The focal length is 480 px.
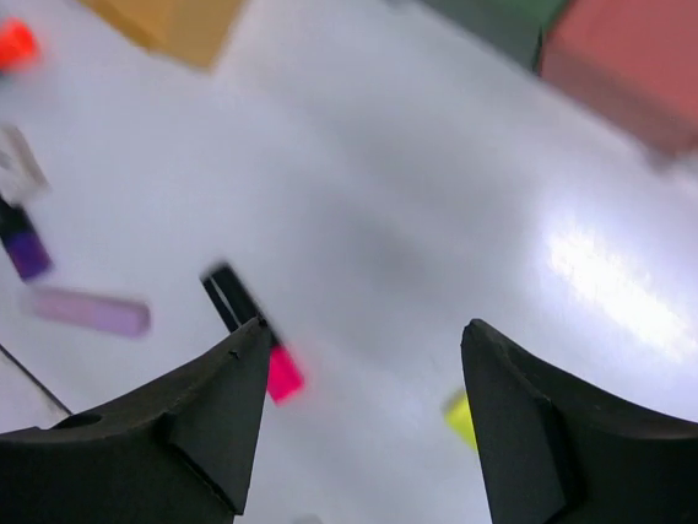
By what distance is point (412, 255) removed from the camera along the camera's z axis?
0.311 m

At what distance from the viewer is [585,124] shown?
0.896ft

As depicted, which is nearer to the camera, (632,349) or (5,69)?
(632,349)

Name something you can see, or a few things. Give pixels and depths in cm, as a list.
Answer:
- salmon red box (660, 46): 19.6 cm

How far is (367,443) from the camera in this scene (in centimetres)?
33.2

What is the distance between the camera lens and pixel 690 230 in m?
0.262

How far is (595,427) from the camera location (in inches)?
2.54

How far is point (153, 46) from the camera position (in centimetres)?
28.8

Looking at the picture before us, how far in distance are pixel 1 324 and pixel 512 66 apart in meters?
0.451

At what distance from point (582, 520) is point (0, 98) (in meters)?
0.489

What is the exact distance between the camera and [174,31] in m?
0.292

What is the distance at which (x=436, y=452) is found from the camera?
31.8 centimetres

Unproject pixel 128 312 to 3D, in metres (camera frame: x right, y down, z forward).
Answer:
(-0.164, 0.037, 0.366)

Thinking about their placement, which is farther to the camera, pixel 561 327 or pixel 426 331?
pixel 426 331

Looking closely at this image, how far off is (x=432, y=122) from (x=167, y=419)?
0.262 m

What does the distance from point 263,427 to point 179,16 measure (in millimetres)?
278

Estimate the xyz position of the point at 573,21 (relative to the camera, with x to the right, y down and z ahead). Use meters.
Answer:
(0.098, -0.106, 0.204)

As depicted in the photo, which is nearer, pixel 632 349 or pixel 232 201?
pixel 632 349
